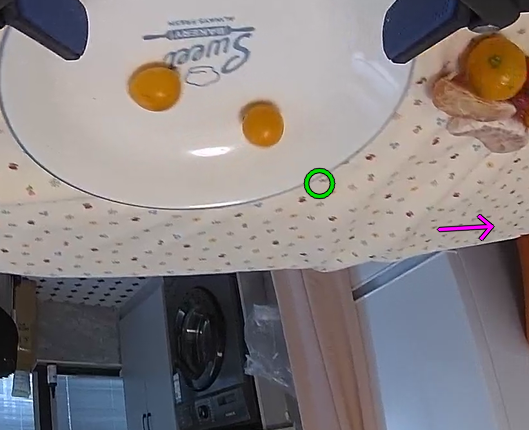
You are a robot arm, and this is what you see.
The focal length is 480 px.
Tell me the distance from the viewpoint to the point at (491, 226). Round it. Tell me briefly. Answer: Maybe 0.56 m.
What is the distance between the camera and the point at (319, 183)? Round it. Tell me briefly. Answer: I'd say 0.39 m.
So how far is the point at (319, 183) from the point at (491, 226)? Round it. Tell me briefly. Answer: That's roughly 0.30 m.
